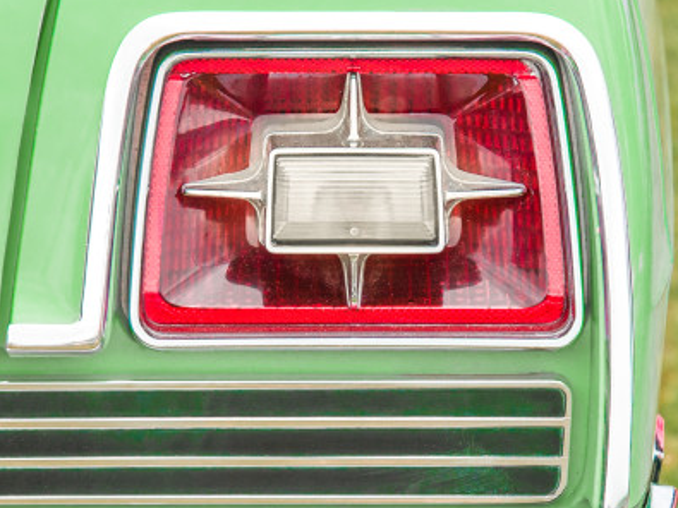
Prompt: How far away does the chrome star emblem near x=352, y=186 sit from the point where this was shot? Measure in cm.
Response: about 109.1 cm

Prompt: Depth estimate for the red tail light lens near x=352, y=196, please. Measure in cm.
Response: about 109.0 cm

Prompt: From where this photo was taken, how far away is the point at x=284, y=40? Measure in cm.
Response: about 108.7 cm

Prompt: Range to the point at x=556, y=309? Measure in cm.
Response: about 110.7 cm

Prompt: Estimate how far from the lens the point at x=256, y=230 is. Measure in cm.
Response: about 111.2 cm

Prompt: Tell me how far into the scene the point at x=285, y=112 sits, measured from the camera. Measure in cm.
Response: about 111.2 cm

